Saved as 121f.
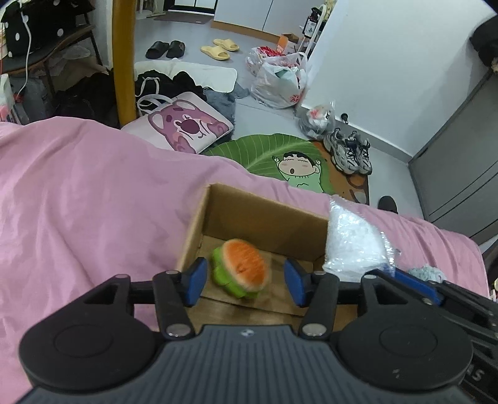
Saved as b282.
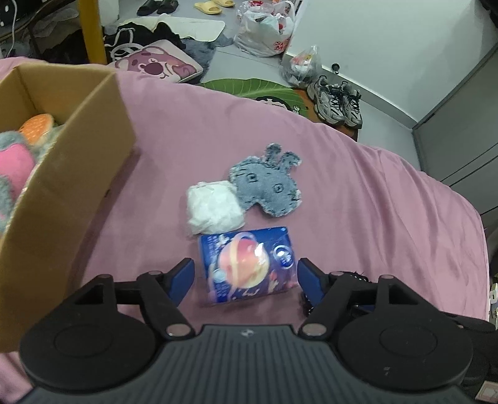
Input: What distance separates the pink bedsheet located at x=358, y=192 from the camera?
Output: It's 0.227 meters away.
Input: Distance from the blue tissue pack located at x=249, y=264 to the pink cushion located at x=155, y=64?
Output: Close to 0.873 meters.
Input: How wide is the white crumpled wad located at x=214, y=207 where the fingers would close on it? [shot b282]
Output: roughly 0.040 meters
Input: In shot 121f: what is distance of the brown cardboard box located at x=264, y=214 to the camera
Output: 0.213 meters, roughly.
